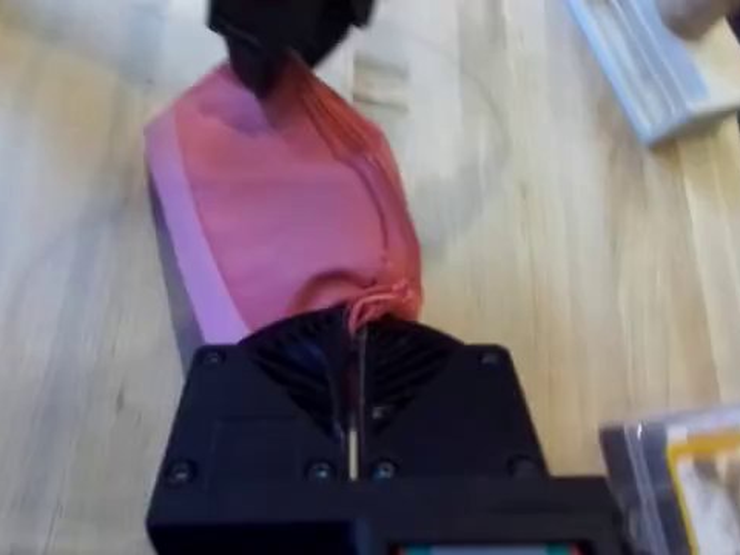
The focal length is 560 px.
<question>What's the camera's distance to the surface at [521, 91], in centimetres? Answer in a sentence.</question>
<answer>The surface at [521, 91] appears at a camera distance of 48.6cm.</answer>
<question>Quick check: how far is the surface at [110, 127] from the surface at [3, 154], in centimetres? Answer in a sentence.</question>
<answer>Measured point to point, the surface at [110, 127] and the surface at [3, 154] are 6.1cm apart.</answer>
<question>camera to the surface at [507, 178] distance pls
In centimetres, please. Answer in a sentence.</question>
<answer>The camera sees the surface at [507, 178] at a depth of 45.0cm.</answer>
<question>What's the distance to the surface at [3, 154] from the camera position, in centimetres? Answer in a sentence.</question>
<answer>The surface at [3, 154] is at a depth of 31.7cm.</answer>
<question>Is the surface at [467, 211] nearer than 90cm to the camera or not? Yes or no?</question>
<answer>Yes.</answer>
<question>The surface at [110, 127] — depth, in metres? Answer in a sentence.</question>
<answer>The surface at [110, 127] appears at a camera distance of 0.345m.</answer>
